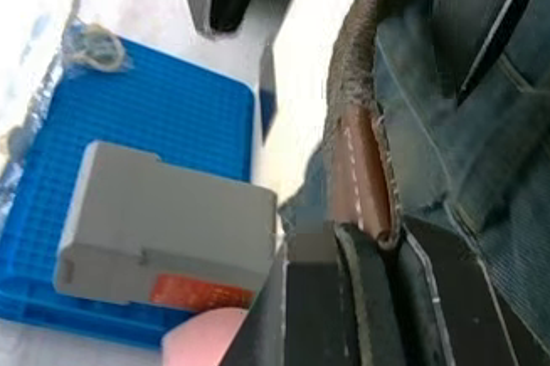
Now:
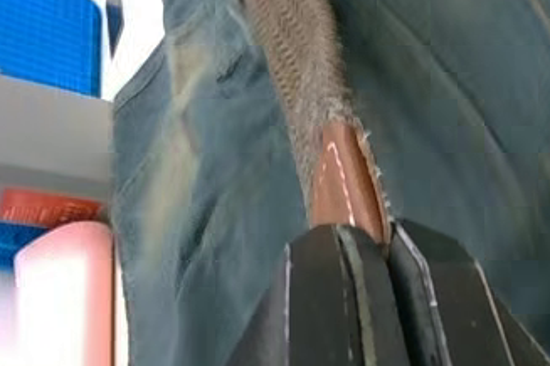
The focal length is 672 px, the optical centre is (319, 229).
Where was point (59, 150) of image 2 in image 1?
[210, 236]
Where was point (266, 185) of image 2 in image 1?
hidden
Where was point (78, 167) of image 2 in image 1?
[227, 253]
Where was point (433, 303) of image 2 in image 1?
on the gripper
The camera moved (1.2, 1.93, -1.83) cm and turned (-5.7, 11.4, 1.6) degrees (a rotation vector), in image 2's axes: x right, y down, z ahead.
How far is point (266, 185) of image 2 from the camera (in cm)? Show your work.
Same point in image 1: hidden, so can't triangulate
Depth ≈ 29.5 cm
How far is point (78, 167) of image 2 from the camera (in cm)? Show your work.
Same point in image 1: (227, 253)
Lens distortion: small
Corrected for the turn = (227, 253) rotated by (5.7, -11.4, -1.6) degrees = (85, 190)
Parallax in y = 190 - 167 = 23 px
Pixels from centre = 190 - 229 = -39 px
Depth = (focal length · move down - pixels from centre · move ahead) / parallax = (672 · 1.93 - (-39) · (-1.83)) / 23 = (1296.96 - 71.37) / 23 = 1225.59 / 23 = 53.3 cm
